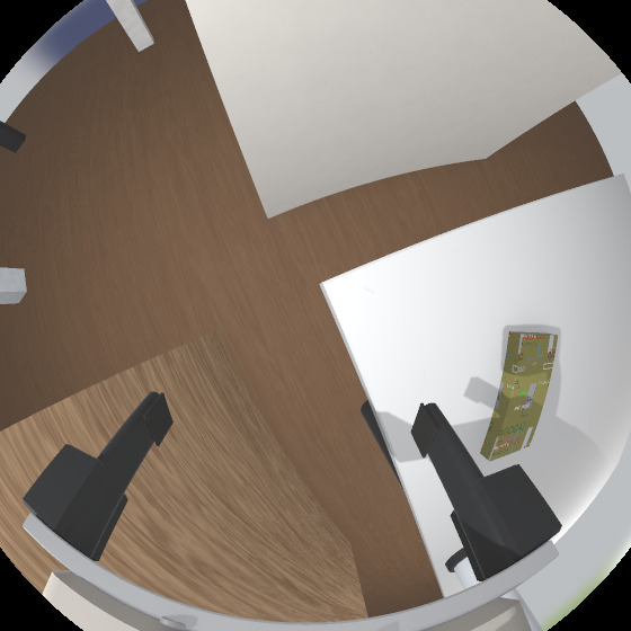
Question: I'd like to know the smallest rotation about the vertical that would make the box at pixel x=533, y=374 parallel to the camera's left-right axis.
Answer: 86 degrees.

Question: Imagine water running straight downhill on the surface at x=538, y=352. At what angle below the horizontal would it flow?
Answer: 0 degrees.

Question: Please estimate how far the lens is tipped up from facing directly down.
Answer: 6 degrees.

